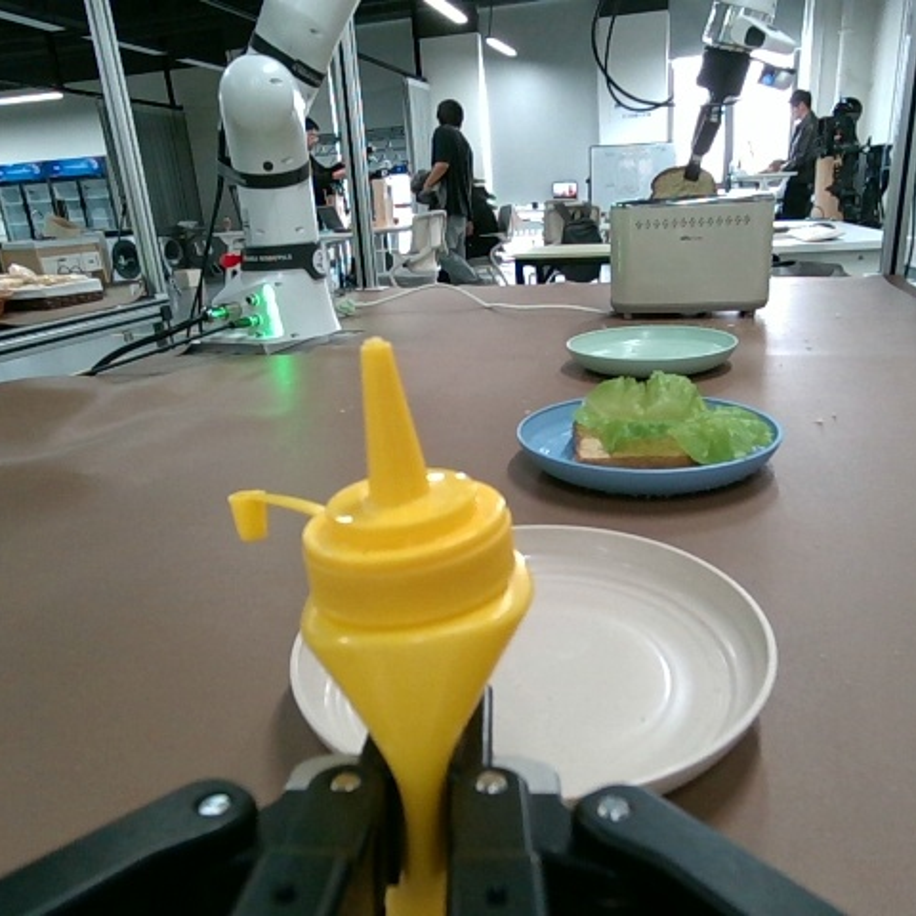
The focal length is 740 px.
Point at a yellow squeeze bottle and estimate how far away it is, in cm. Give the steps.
Location: (418, 602)
Edges: (322, 659), (530, 578)
Apparent size = √((530 - 322)² + (659 - 578)²) = 223 px
Actual size ≈ 3.8 cm
Depth = focal length × actual size / apparent size = 740 × 3.8 / 223 = 12.6 cm
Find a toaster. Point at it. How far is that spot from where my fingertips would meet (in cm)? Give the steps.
Where the fingertips would meet: at (441, 730), depth ≈ 16.4 cm
Toaster: at (689, 256), depth ≈ 115.0 cm
Forward = object depth - fingertip depth = 115.0 - 16.4 = 98.6 cm
Right of the fingertips ≈ 32.3 cm
Down from the fingertips ≈ -37.9 cm
Total distance = √(forward² + right² + down²) = √(98.6² + 32.3² + (-37.9)²) = 110.5 cm
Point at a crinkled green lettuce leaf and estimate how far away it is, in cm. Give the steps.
Location: (634, 415)
Edges: (584, 404), (769, 431)
Apparent size = √((769 - 584)² + (431 - 404)²) = 187 px
Actual size ≈ 14.1 cm
Depth = focal length × actual size / apparent size = 740 × 14.1 / 187 = 55.8 cm
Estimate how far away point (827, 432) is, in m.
0.611
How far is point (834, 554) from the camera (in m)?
0.410
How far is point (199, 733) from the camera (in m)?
0.296
